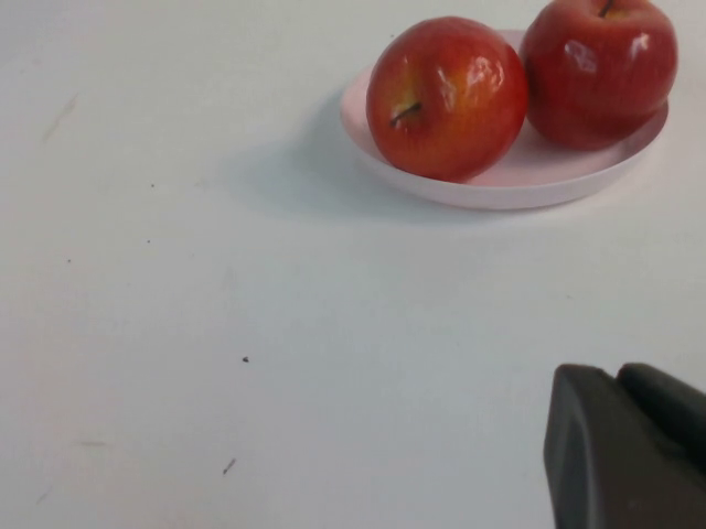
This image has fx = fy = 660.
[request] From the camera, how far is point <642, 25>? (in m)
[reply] 0.316 m
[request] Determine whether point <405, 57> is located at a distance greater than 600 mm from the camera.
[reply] nope
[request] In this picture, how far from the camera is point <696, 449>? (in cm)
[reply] 8.7 cm
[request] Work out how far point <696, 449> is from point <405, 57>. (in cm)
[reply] 25.9 cm
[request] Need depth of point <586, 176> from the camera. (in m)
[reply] 0.324 m
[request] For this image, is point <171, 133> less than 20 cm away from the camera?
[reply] nope
